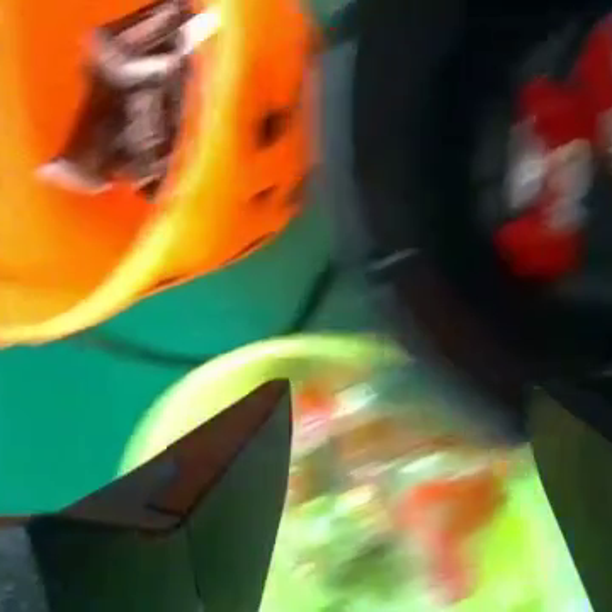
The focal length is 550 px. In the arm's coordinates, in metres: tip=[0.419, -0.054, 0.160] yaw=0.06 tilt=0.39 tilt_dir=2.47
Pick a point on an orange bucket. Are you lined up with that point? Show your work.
Orange bucket: pixel (0, 255)
Going straight down, the gripper lands at: (444, 370)
Error right in the picture ≈ -0.183 m
Error up in the picture ≈ 0.027 m
Picture right, in the arm's axes = (cos(yaw), sin(yaw)) = (cos(0.06), sin(0.06)) = (0.998, 0.060)
Picture up, in the arm's axes = (-sin(yaw), cos(yaw)) = (-0.060, 0.998)
Move = error right × picture right + error up × picture up = -0.183 × (0.998, 0.060) + 0.027 × (-0.060, 0.998) = (-0.184, 0.016) m
Target = tip + move = (0.419, -0.054) + (-0.184, 0.016) = (0.235, -0.038) m
Length of the move = √((-0.184)² + 0.016²) = 0.185 m
Lined up (within 0.02 m)? 0.185 ≥ 0.02, so no
